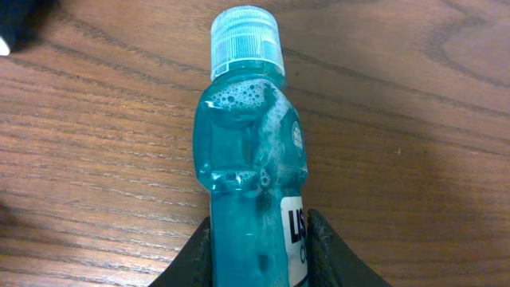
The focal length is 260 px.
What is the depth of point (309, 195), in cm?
14.0
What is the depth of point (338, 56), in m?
0.16
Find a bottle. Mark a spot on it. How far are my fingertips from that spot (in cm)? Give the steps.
Where the fingertips would meet: pixel (252, 237), depth: about 9.5 cm
Bottle: pixel (249, 144), depth: about 8.2 cm
Ahead = object depth - fingertip depth = 8.2 - 9.5 = -1.3 cm
Right of the fingertips: about -0.1 cm
Down from the fingertips: about -3.4 cm
Distance = sqrt(ahead^2 + right^2 + down^2) = sqrt((-1.3)^2 + (-0.1)^2 + (-3.4)^2) = 3.6 cm
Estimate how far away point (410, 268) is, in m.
0.14
